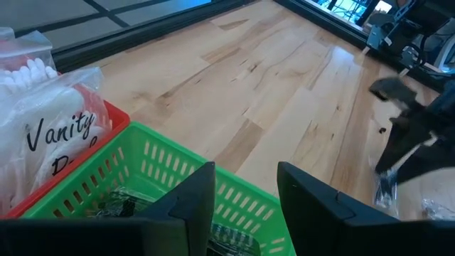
Prompt: For the green basket at (170,174), give the up-or-down offset from the gripper's boresight in the wrist image.
a. up: 0.047 meters
b. down: 0.047 meters
Response: b. down: 0.047 meters

Prompt: does the gripper need to shift left to line up with the green basket at (170,174)
a. Yes
b. No
Response: a. Yes

Prompt: How much further along its pointing direction must the tool tip go to reach the level of the green basket at (170,174)?
a. 0.319 meters
b. 0.074 meters
c. 0.660 meters
d. 0.154 meters
Response: b. 0.074 meters

